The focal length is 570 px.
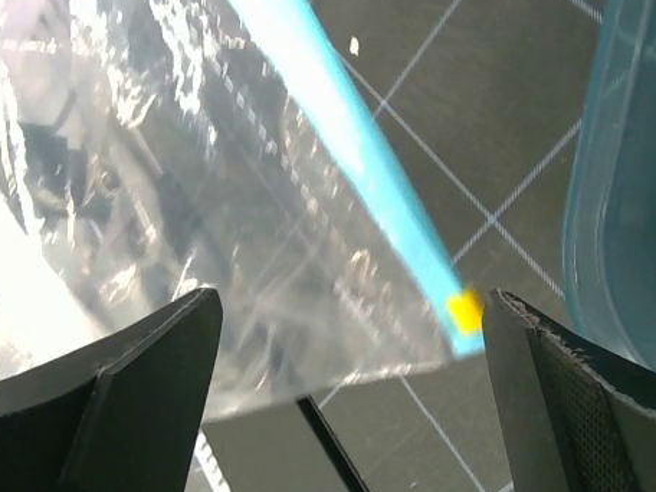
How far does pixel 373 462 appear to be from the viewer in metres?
0.36

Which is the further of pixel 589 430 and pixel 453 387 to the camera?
pixel 453 387

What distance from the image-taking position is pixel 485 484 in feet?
1.00

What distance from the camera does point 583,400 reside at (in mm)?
84

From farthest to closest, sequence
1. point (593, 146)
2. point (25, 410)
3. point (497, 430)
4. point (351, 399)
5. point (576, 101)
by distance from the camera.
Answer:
point (351, 399), point (497, 430), point (576, 101), point (593, 146), point (25, 410)

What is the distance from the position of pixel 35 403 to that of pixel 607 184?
0.607ft

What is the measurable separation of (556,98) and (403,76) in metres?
0.10

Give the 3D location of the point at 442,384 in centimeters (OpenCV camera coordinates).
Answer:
(6.6, 8.0, 32.2)

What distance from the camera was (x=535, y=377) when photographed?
105mm

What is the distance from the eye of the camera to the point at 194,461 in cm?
47.6

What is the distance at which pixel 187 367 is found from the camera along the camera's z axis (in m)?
0.12

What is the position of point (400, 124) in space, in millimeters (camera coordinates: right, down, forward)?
(45, -74, 341)

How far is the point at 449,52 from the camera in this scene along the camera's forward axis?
31.7cm

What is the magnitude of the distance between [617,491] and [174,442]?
8.3 centimetres

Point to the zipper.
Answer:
(315,104)

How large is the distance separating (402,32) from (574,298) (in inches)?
8.31

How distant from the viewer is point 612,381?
8.3 cm

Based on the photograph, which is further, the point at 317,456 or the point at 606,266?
the point at 317,456
